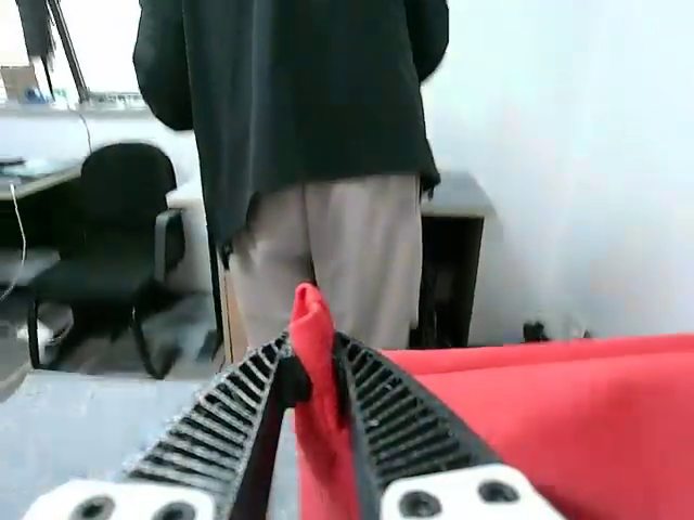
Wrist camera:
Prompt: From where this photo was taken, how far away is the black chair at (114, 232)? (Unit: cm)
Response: Roughly 210.6 centimetres.

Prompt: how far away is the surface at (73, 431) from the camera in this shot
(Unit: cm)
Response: About 68.9 centimetres from the camera.

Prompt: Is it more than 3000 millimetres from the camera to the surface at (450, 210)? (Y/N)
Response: N

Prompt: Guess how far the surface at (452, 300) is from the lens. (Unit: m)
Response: Estimated at 1.611 metres.

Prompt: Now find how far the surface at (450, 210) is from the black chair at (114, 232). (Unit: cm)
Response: It's about 145.4 centimetres.

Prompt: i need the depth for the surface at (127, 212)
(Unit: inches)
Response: 81.8 inches or so.

